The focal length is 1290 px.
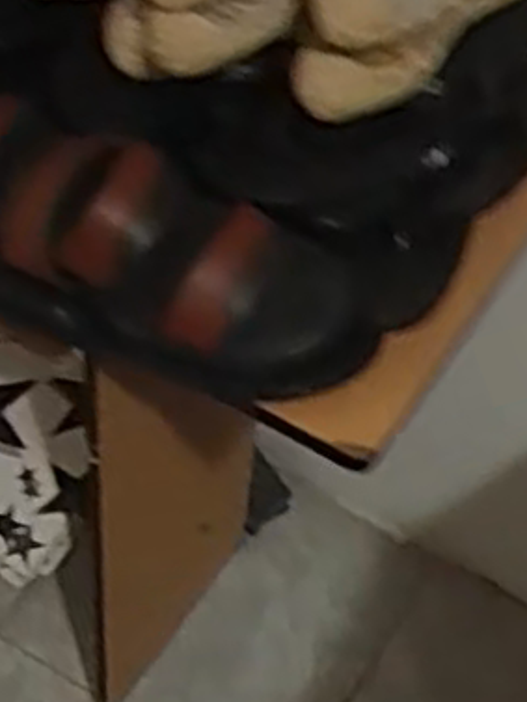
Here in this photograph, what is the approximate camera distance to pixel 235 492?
1.460 metres

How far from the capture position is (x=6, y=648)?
154.6cm

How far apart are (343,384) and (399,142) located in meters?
0.187

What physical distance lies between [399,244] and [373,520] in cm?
85.3

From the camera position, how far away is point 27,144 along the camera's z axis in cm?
88.8

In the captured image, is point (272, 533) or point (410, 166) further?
point (272, 533)

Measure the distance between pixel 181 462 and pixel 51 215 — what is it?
0.642m

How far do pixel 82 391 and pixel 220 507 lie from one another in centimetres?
20.5

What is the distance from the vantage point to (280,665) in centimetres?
158.1

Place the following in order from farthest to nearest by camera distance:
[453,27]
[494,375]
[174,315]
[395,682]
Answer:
1. [395,682]
2. [494,375]
3. [453,27]
4. [174,315]

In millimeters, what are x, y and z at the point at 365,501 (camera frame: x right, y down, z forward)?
(135, 199, 1706)

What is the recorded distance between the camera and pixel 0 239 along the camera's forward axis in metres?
0.881

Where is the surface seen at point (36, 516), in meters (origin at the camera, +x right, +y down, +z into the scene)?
(-0.242, 0.176, 1.354)

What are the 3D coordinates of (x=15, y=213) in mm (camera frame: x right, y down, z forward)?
(-165, -91, 868)

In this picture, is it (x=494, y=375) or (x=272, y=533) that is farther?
(x=272, y=533)

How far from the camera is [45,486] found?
138.1 cm

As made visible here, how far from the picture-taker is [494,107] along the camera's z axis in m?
0.965

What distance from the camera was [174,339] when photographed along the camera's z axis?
0.828 metres

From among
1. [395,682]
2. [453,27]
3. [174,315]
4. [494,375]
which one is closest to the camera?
[174,315]

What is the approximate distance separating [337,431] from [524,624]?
0.976 metres

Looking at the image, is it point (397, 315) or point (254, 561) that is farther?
point (254, 561)

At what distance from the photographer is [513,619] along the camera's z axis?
1.733 m

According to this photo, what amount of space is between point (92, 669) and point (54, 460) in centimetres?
30.0
